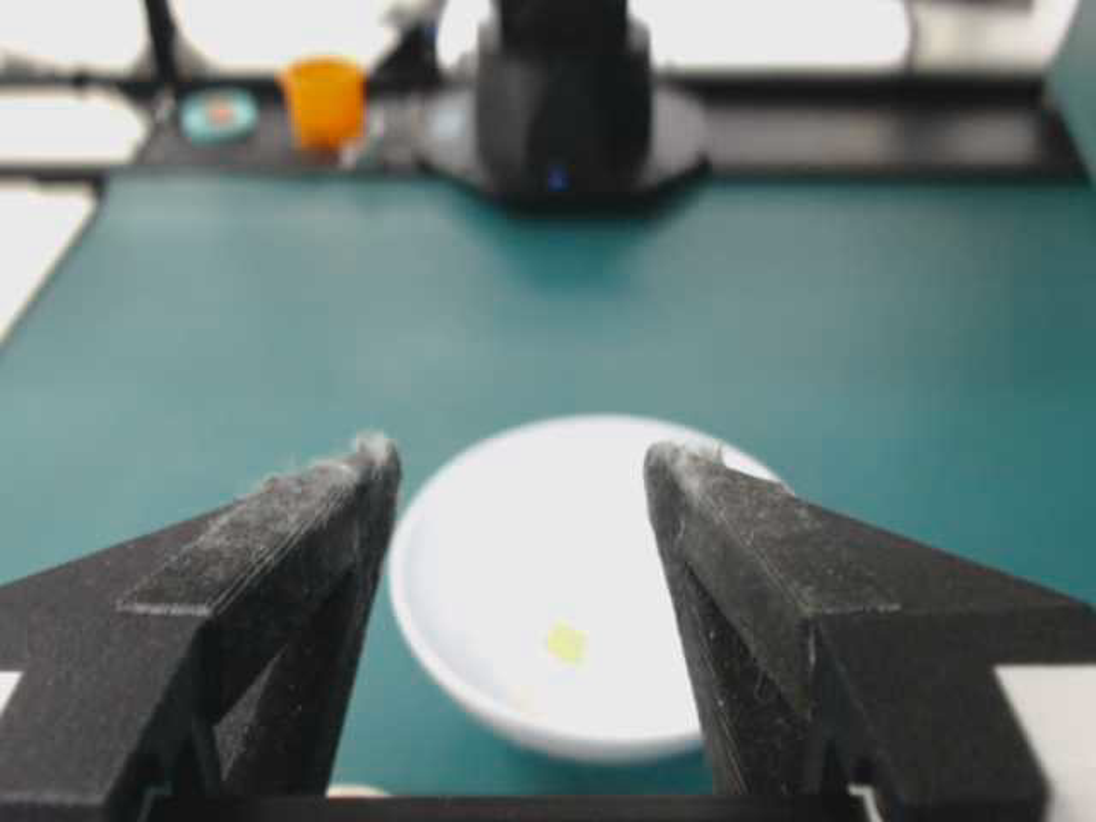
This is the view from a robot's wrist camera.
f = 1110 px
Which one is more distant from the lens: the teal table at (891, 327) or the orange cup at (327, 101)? It's the orange cup.
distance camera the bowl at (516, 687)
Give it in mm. Close to 409 mm.
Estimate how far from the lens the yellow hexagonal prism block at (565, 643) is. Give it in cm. I'd estimate 42.3 cm.
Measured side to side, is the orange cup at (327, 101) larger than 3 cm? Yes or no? yes
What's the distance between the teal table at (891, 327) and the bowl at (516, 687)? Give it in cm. Somewhere around 33.4 cm.
